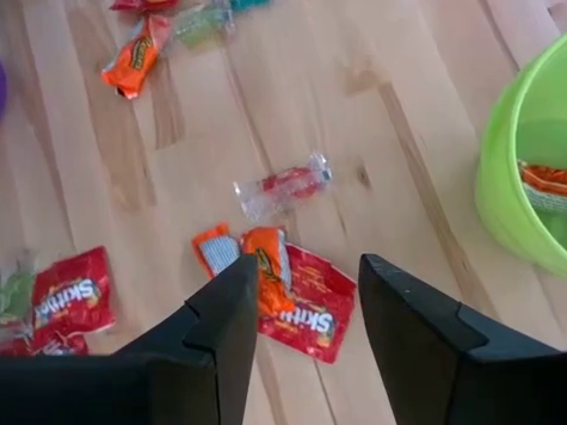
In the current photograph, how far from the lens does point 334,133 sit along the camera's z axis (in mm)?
320

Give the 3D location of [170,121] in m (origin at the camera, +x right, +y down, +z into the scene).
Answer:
(-0.101, -0.082, 0.346)

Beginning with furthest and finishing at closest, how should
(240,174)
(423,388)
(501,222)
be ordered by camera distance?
(240,174), (501,222), (423,388)

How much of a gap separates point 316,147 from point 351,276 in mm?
108

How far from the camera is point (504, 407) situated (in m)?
0.05

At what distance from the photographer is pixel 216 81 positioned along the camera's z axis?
34.3 cm

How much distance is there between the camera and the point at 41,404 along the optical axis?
3.6 cm

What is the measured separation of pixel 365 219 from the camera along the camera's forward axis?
0.31 metres

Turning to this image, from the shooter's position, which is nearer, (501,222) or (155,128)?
(501,222)

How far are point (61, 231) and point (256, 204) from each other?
0.18m

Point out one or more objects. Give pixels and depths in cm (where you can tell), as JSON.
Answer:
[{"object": "clear-wrapped red sweet", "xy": [283, 188]}, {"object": "glossy red packet", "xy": [313, 301], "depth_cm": 29.8}]

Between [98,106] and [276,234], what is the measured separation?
21.2 cm

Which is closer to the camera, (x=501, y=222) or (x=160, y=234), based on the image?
(x=501, y=222)

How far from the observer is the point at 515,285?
0.28 meters

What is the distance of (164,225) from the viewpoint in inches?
13.16

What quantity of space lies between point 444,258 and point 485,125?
108 millimetres

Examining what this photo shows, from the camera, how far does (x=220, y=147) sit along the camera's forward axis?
1.098 ft

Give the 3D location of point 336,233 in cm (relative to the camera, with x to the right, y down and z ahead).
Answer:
(4.2, 1.7, 31.0)
